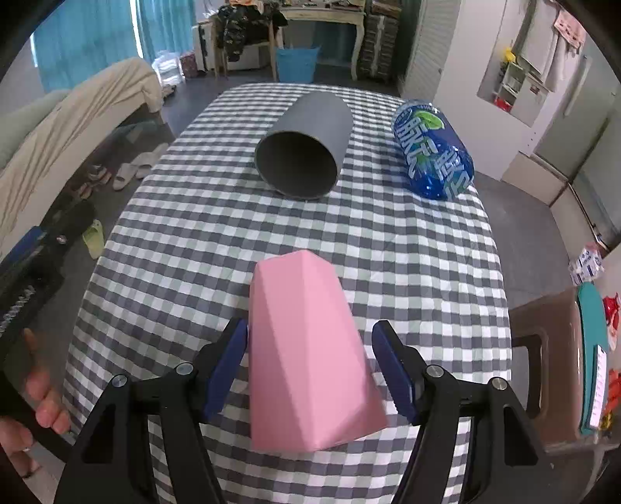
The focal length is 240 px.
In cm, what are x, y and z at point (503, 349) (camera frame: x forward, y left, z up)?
(13.9, -15.9, -7.3)

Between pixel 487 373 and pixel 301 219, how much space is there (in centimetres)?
19.9

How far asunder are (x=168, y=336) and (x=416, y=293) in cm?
18.4

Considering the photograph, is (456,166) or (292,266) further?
(456,166)

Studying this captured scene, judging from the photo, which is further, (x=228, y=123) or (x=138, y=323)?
(x=228, y=123)

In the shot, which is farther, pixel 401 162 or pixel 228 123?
pixel 228 123

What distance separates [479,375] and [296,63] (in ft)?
6.50

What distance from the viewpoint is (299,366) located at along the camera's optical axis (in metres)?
0.09

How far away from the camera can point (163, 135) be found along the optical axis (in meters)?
1.15

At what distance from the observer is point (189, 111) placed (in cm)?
130.8

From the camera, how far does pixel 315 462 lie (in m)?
0.11

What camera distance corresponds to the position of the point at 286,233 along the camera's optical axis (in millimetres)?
190

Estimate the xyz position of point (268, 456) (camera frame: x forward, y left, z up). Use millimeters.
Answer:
(110, 26, -122)

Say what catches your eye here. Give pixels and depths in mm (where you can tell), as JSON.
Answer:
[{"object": "grey cup", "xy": [307, 147], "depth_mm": 237}, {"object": "blue water bottle", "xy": [433, 151]}, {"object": "bench", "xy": [408, 264], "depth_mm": 178}]

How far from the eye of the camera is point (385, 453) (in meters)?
0.11

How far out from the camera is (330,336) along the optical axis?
0.10 meters

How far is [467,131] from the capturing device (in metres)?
0.91

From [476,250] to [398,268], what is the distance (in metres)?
0.09
